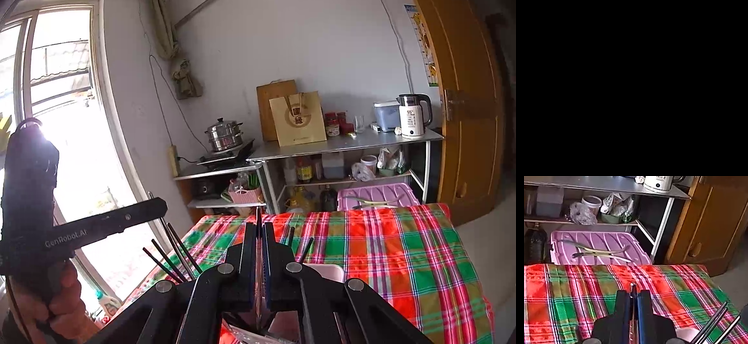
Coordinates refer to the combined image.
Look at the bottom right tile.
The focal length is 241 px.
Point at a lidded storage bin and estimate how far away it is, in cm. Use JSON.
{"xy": [599, 247], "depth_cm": 137.1}
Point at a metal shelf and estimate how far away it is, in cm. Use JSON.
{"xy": [575, 180], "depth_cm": 111.4}
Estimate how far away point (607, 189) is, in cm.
111.0
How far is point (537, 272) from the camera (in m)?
0.497
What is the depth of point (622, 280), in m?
0.561
